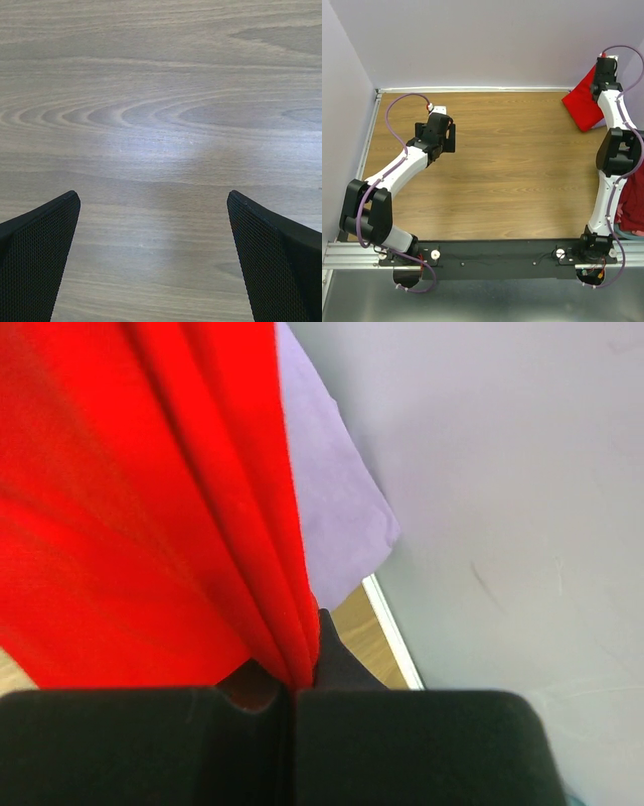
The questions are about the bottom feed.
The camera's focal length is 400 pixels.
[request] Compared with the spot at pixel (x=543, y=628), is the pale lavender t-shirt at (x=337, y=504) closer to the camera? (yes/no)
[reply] no
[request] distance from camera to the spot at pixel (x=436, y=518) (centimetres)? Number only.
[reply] 29.7
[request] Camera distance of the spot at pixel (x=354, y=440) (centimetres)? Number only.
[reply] 33.4
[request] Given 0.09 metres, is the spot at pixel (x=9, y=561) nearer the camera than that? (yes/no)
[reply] no
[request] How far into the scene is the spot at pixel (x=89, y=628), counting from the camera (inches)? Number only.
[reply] 7.9
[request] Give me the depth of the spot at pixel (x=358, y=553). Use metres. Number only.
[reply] 0.326
